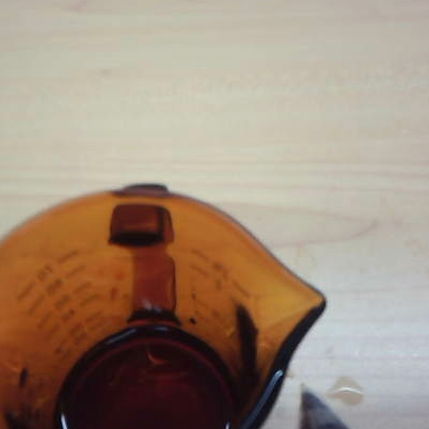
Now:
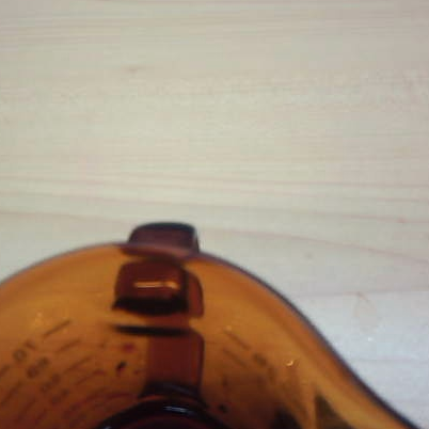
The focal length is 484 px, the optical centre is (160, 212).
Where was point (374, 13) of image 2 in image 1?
[312, 21]
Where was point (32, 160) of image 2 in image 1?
[20, 151]
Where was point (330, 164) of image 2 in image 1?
[275, 146]
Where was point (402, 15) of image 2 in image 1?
[336, 22]
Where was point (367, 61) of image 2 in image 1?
[306, 62]
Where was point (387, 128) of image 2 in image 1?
[322, 116]
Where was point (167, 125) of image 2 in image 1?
[137, 118]
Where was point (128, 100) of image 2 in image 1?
[102, 99]
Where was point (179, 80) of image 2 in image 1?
[147, 80]
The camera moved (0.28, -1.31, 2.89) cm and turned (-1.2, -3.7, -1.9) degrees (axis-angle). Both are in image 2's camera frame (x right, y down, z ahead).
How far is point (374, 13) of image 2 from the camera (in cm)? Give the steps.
Match in image 1: (312, 21)
Lens distortion: small
With the camera's turn undone = (312, 21) rotated by (1.2, 3.7, 1.9) degrees = (355, 10)
Disparity in x = 355 - 374 = -19 px
Pixels from centre = 355 - 160 = 195 px
Depth = (focal length * move right - pixels from centre * move ahead) / disparity = (484 * 0.28 - 195 * 2.89) / (-19) = (135.52 - 563.55) / (-19) = -428.03 / (-19) = 22.5 cm
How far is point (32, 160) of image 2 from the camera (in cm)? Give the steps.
Match in image 1: (20, 151)
Lens distortion: small
With the camera's turn undone = (20, 151) rotated by (1.2, 3.7, 1.9) degrees = (55, 138)
Disparity in x = 55 - 32 = 23 px
Pixels from centre = 55 - 160 = -105 px
Depth = (focal length * move right - pixels from centre * move ahead) / disparity = (484 * 0.28 - (-105) * 2.89) / 23 = (135.52 - (-303.45)) / 23 = 438.97 / 23 = 19.1 cm
